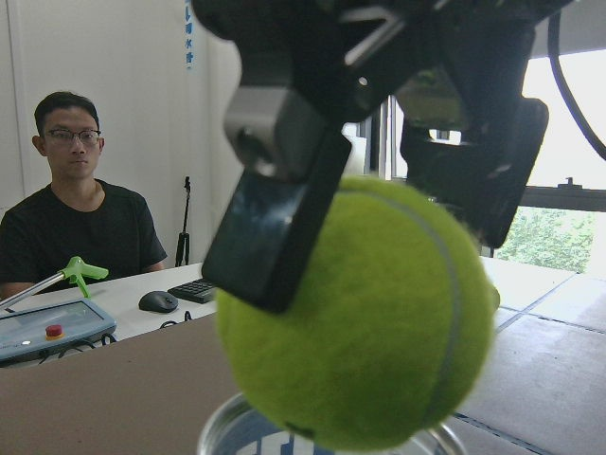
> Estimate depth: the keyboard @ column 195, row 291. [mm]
1214mm
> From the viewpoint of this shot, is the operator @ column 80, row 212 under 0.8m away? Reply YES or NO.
NO
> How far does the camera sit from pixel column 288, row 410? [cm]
11.7cm
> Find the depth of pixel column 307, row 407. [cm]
11.5cm
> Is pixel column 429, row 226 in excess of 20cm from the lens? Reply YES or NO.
NO
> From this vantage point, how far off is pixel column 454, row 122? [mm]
145mm
